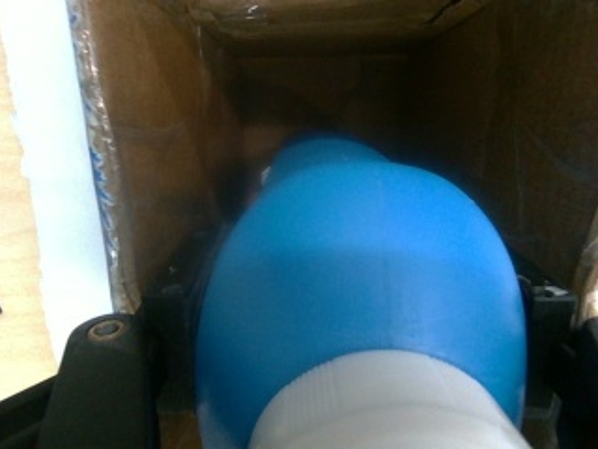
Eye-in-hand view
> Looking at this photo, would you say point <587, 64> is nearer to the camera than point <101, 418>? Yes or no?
no
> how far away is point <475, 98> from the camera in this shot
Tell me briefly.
Point <475, 98> has a depth from the camera of 13.7 cm.
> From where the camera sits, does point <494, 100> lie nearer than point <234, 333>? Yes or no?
no
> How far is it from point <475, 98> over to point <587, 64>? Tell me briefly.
As the crow flies, point <475, 98> to point <587, 64> is 5.3 cm.
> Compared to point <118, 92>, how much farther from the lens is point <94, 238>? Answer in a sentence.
The depth offset of point <94, 238> relative to point <118, 92> is 17.5 cm.
